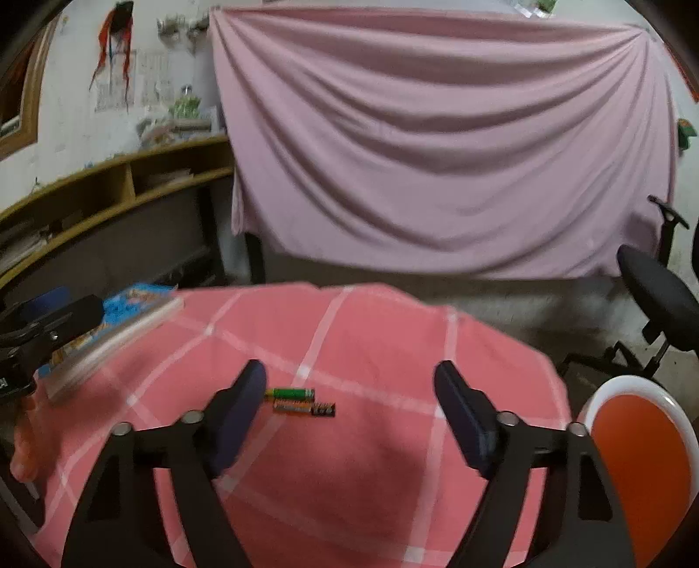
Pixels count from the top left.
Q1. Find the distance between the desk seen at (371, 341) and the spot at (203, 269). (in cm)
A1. About 127.6 cm, straight-line.

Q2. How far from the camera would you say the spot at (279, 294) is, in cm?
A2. Around 26.4 cm.

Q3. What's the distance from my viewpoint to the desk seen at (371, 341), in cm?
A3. The camera is 21.0 cm from the desk seen at (371, 341).

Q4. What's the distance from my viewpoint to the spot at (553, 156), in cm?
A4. About 58.7 cm from the camera.

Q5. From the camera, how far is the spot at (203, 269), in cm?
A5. 123.3 cm, roughly.

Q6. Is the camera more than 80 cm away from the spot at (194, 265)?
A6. yes

